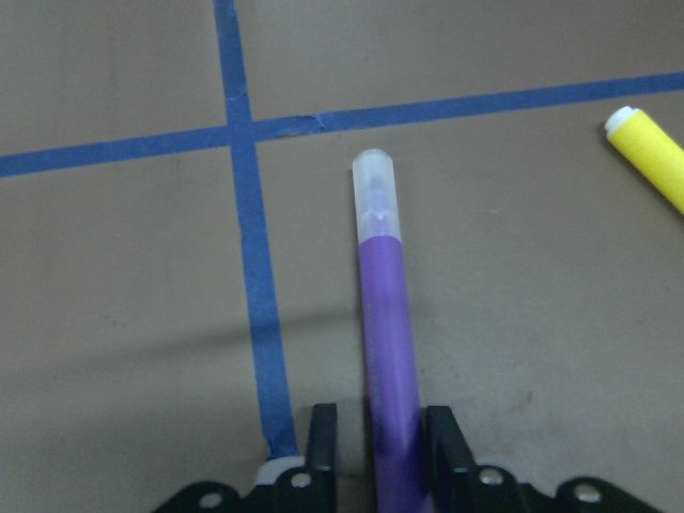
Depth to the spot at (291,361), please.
about 6.3in
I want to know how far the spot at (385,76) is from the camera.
about 7.8in
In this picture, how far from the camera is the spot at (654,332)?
about 6.7in
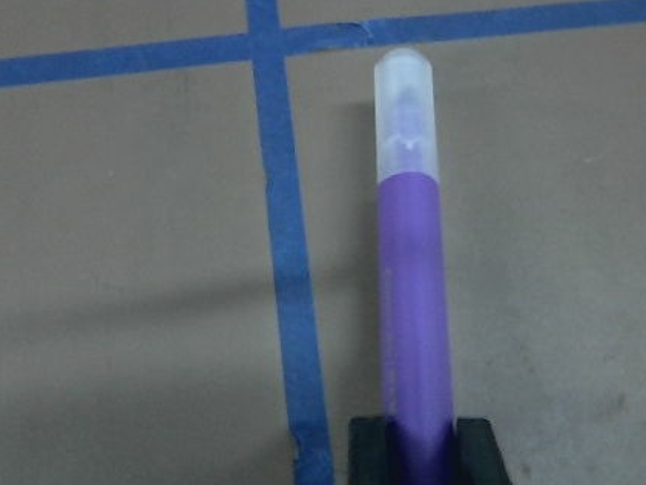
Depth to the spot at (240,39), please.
about 8.1in
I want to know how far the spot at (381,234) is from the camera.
about 6.6in
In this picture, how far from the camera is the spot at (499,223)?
about 7.5in
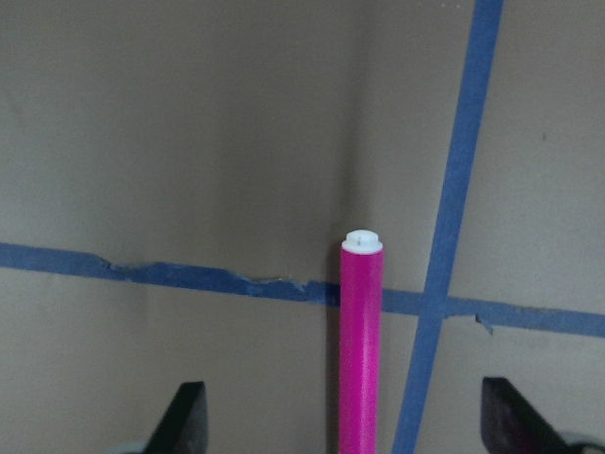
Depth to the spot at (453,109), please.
about 6.6in
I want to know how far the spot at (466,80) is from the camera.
about 6.5in
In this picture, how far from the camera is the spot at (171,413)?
about 4.9in
